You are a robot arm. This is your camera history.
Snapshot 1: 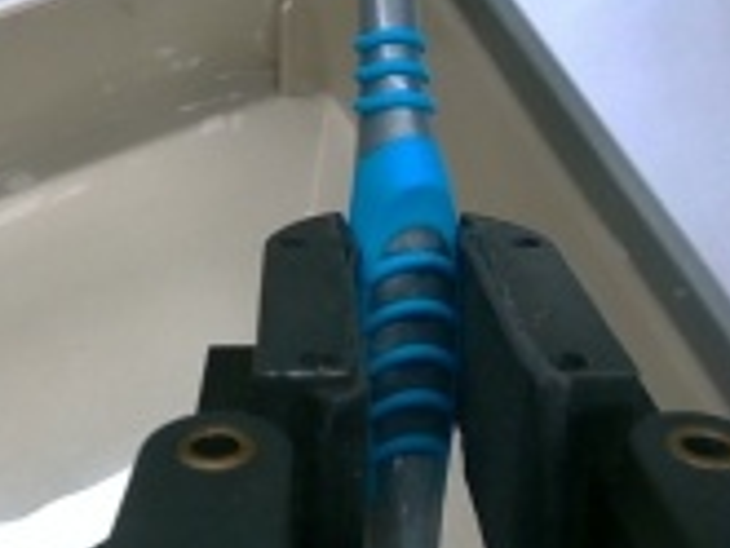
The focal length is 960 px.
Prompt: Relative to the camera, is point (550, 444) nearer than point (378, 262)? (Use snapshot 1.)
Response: Yes.

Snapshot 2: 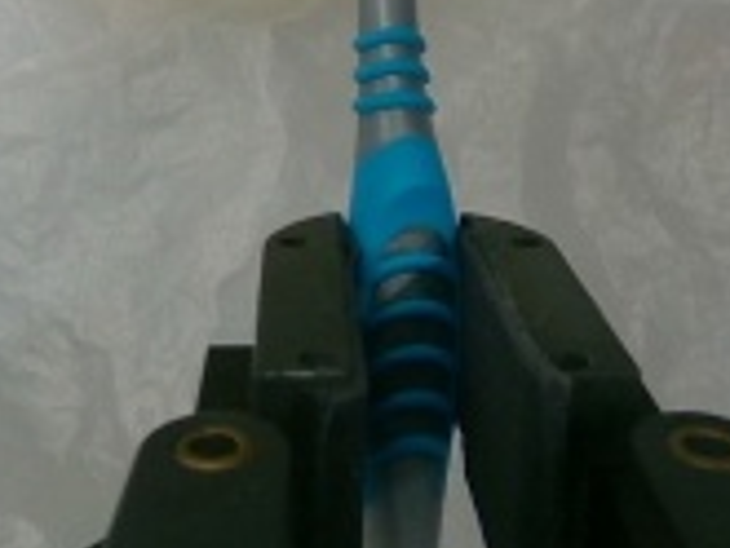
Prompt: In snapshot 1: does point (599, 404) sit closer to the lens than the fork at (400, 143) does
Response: Yes.

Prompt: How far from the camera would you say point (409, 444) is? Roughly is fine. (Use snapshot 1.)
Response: 9 cm.

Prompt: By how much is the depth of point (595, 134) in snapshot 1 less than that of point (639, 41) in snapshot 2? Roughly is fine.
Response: 4 cm.

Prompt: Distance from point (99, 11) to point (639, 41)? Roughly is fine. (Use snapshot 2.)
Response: 11 cm.

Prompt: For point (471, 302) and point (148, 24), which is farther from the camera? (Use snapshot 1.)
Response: Point (148, 24).

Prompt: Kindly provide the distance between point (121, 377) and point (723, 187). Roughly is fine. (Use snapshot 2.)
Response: 12 cm.

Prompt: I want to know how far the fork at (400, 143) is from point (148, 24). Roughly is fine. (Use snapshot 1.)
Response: 16 cm.

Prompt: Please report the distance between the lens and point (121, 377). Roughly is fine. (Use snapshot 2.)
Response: 18 cm.

